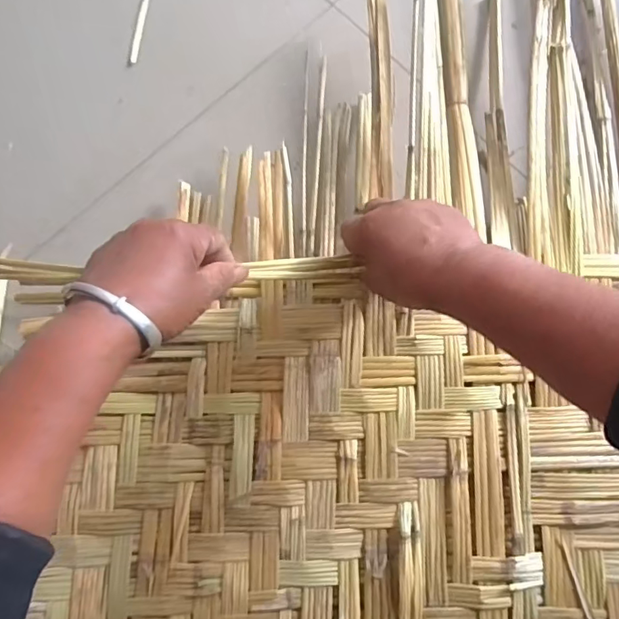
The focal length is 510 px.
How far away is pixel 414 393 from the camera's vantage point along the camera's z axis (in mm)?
432

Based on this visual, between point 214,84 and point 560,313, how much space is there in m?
0.426

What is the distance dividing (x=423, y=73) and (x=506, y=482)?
36.3cm

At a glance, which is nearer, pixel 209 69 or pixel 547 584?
pixel 547 584

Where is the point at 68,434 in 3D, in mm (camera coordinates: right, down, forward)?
(-125, 65, 267)

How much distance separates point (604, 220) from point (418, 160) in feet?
0.606

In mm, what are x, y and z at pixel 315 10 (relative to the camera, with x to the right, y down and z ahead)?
(6, -322, 540)

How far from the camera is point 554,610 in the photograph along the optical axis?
40.9 centimetres

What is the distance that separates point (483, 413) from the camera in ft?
1.402

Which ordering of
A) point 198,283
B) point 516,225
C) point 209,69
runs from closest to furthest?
point 198,283, point 516,225, point 209,69

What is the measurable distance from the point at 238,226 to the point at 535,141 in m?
0.283

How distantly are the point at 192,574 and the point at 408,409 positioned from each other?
223 millimetres

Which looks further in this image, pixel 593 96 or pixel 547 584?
pixel 593 96

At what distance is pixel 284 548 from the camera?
42.2 cm

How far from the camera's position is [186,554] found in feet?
1.400

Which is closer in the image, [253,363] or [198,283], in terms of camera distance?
[198,283]

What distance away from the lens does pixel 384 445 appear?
0.429m

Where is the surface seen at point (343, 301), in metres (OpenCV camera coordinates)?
(0.031, -0.007, 0.449)

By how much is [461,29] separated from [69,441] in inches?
20.59

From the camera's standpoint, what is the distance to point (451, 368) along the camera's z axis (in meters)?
0.431

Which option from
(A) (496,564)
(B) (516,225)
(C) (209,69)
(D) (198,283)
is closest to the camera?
(D) (198,283)

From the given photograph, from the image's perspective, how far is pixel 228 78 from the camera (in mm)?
527

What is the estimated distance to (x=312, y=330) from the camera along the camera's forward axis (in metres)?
0.446
